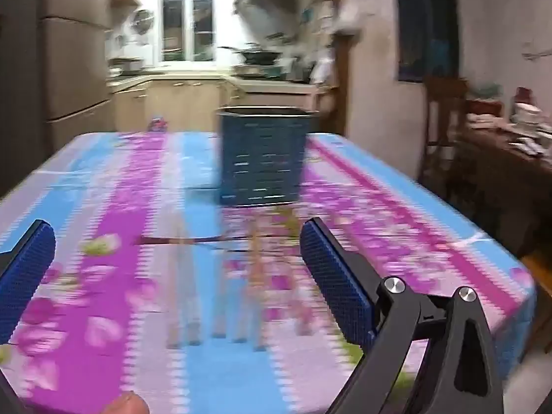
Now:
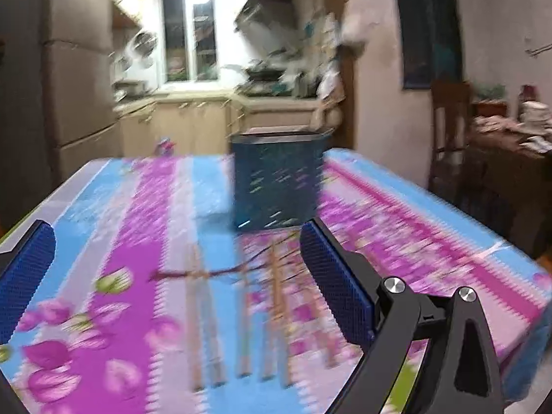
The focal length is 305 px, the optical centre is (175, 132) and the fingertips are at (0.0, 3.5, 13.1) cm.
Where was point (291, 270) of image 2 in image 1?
[271, 242]
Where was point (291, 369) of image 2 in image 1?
[263, 333]
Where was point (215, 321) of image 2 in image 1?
[194, 285]
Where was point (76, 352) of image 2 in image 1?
[62, 309]
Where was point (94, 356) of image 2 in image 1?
[78, 313]
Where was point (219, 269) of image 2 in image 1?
[202, 238]
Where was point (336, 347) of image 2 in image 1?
[310, 315]
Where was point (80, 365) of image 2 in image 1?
[66, 321]
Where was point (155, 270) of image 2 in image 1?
[140, 235]
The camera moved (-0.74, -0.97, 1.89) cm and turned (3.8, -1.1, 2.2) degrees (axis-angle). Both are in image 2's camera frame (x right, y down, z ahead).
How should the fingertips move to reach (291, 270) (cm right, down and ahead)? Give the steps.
Same point in image 1: (271, 242)
Lens distortion: too large to triangulate
Estimated depth ≈ 31.7 cm
Right of the camera ≈ 13.8 cm
Down from the camera ≈ 16.5 cm
Offset = (right, down, depth) - fingertips = (13.8, 16.5, 31.7) - (0.0, 3.5, 13.1) = (13.8, 13.0, 18.6) cm
Between the fingers? no
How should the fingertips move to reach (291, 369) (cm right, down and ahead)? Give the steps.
Same point in image 1: (263, 333)
Lens distortion: too large to triangulate
Estimated depth ≈ 17.8 cm
Right of the camera ≈ 9.4 cm
Down from the camera ≈ 19.3 cm
Offset = (right, down, depth) - fingertips = (9.4, 19.3, 17.8) - (0.0, 3.5, 13.1) = (9.4, 15.8, 4.7) cm
Between the fingers? no
